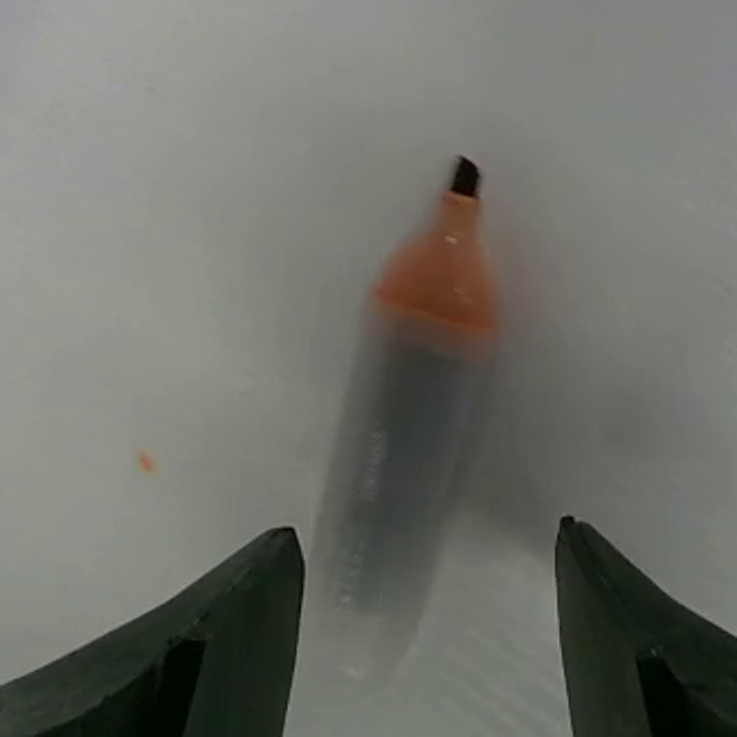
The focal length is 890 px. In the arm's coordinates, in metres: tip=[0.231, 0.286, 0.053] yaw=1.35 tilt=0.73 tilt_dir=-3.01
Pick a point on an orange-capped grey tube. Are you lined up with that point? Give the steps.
Orange-capped grey tube: pixel (405, 450)
Spot straight below the gripper: (473, 502)
Gap right in the image ≈ -0.013 m
Gap up in the image ≈ 0.010 m
Image right, in the arm's axes = (cos(yaw), sin(yaw)) = (cos(1.35), sin(1.35)) = (0.219, 0.976)
Image up, in the arm's axes = (-sin(yaw), cos(yaw)) = (-0.976, 0.219)
Move = gap right * image right + gap up * image up = -0.013 * (0.219, 0.976) + 0.010 * (-0.976, 0.219) = (-0.013, -0.010) m
Target = tip + move = (0.231, 0.286) + (-0.013, -0.010) = (0.218, 0.276) m
Length of the move = sqrt((-0.013)^2 + (-0.010)^2) = 0.016 m
Lined up (within 0.02 m)? 0.016 < 0.02, so yes
